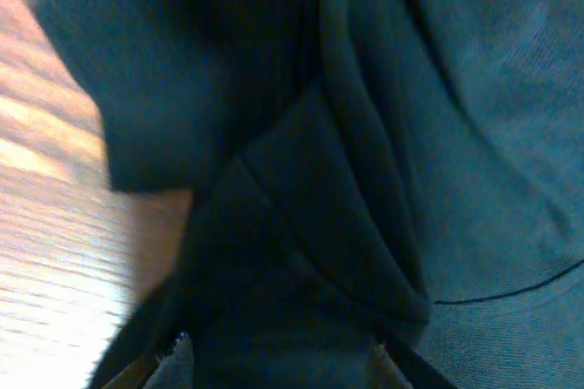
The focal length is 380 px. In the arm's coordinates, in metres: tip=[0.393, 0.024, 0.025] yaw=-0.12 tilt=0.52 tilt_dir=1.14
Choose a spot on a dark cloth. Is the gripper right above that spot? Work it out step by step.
Dark cloth: pixel (400, 139)
Where the gripper would land: (249, 314)
Offset right in the picture ≈ 0.052 m
Offset up in the picture ≈ 0.063 m
Picture right, in the arm's axes = (cos(yaw), sin(yaw)) = (cos(-0.12), sin(-0.12)) = (0.993, -0.120)
Picture up, in the arm's axes = (-sin(yaw), cos(yaw)) = (0.120, 0.993)
Move = offset right * picture right + offset up * picture up = 0.052 * (0.993, -0.120) + 0.063 * (0.120, 0.993) = (0.059, 0.056) m
Goal = tip + move = (0.393, 0.024) + (0.059, 0.056) = (0.452, 0.080) m
Length of the move = sqrt(0.059^2 + 0.056^2) = 0.081 m
Lined up (within 0.02 m)? 0.081 >= 0.02, so no
